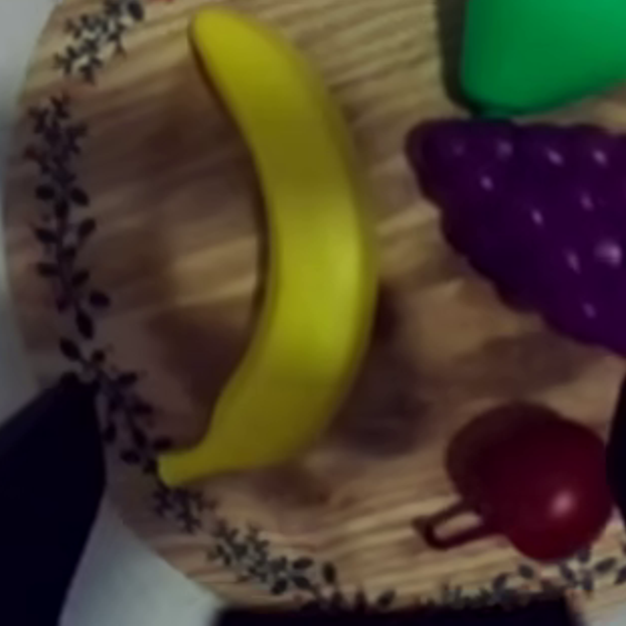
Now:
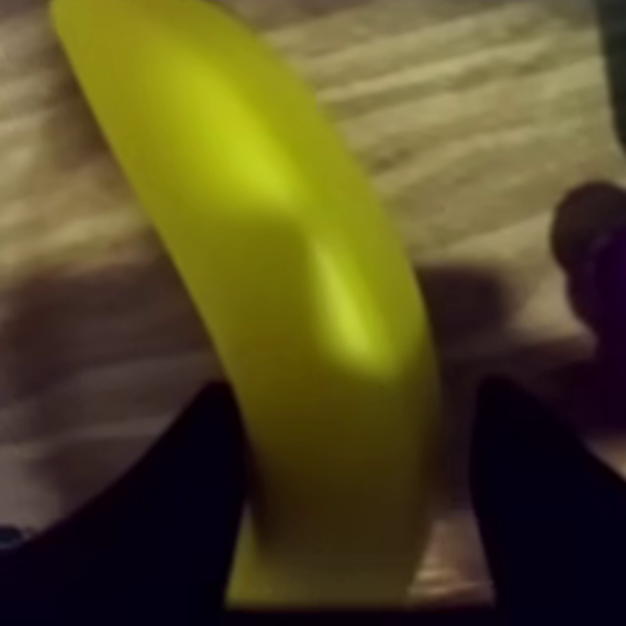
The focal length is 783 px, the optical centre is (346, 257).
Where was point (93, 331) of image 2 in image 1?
[191, 229]
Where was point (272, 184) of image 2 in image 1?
[296, 96]
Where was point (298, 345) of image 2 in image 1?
[314, 170]
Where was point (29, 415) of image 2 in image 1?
[150, 287]
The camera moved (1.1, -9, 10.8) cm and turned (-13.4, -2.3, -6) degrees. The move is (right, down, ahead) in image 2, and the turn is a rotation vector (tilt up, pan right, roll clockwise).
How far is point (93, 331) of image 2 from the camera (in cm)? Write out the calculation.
In image 1: (191, 229)
Lens distortion: too large to triangulate
Depth by eye: about 14.6 cm
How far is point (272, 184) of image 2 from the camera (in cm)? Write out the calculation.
In image 1: (296, 96)
Lens distortion: small
With the camera's turn undone = (296, 96) rotated by (13.4, 2.3, 6) degrees = (353, -111)
Shift in y = -111 - 184 = -295 px
Pixels from centre = -111 - 257 = -368 px
Depth = (focal length * move down - pixels from centre * move ahead) / shift = (783 * (-9) - (-368) * 10.8) / (-295) = (-7047 - (-3974.4)) / (-295) = -3072.6 / (-295) = 10.4 cm
